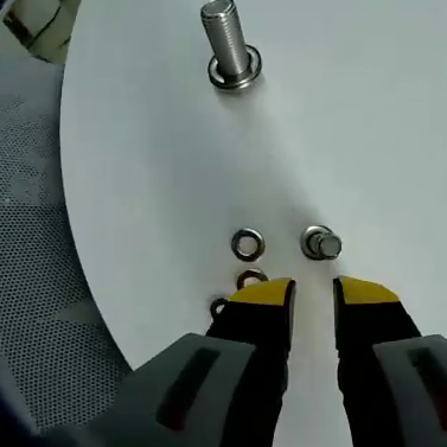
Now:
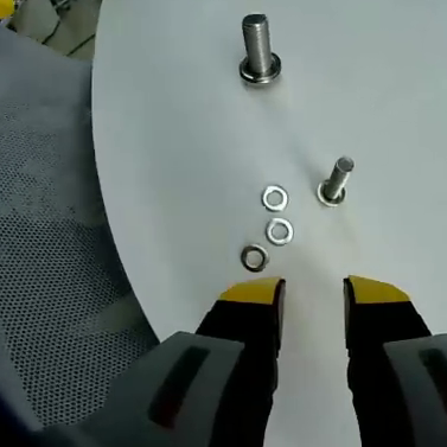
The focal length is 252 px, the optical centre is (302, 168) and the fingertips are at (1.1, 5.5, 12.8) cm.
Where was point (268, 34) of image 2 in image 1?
[239, 27]
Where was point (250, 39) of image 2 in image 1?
[215, 34]
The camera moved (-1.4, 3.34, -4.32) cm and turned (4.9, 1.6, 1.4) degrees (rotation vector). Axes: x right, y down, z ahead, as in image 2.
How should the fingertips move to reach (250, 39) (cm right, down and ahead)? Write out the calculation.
Match in image 1: (215, 34)
Lens distortion: too large to triangulate
Estimated depth ≈ 16.4 cm
Right of the camera ≈ -3.8 cm
Down from the camera ≈ -9.5 cm
From the fingertips = (right, down, depth) - fingertips = (-3.8, -9.5, 16.4) - (1.1, 5.5, 12.8) = (-4.9, -15.0, 3.6) cm
Between the fingers? no
